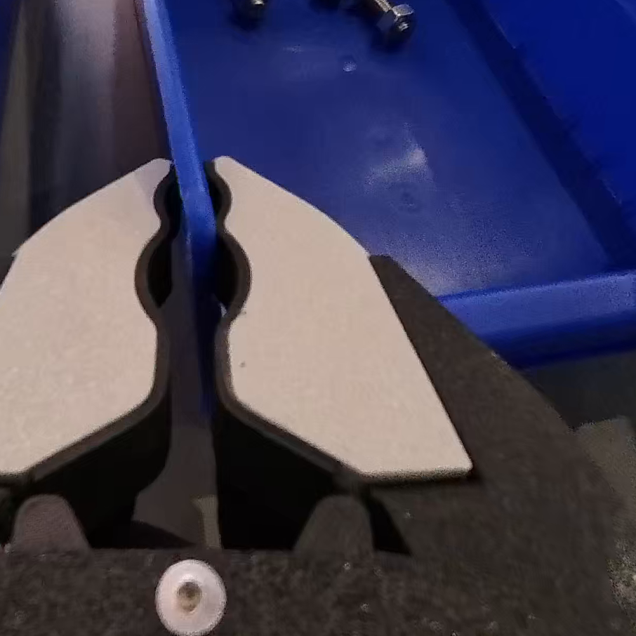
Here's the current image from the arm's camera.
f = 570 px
Query: If you measured from the camera, would the spot at 20,582 or the spot at 231,152 be closer?
Result: The spot at 20,582 is in front.
Query: Estimate depth: the spot at 452,184.
Result: The depth is 24 centimeters.
Query: what's the real distance the spot at 20,582 to the spot at 236,53
Result: My estimate is 24 centimeters.
Query: Give me the depth of the spot at 236,53.
Result: Close to 24 centimeters.
Query: Tell me which of the spot at 404,224 and the spot at 416,41 is more distant from the lens.
Result: The spot at 416,41, it's more distant.
Query: Say how far the spot at 452,184 is from the spot at 591,243.
Result: Straight line: 6 centimeters.
Query: Estimate depth: the spot at 591,243.
Result: That's 25 centimeters.
